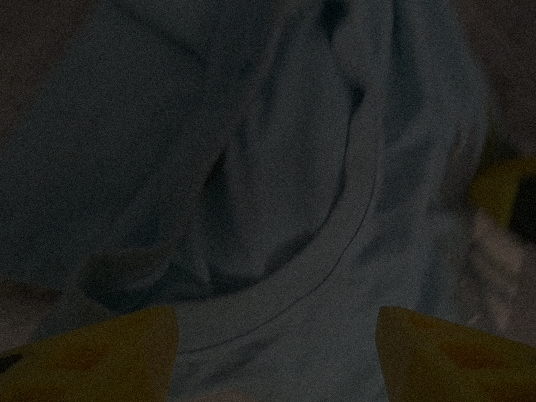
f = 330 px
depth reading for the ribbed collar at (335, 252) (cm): 18.0
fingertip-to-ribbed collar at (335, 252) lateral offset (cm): 3.2 to the right
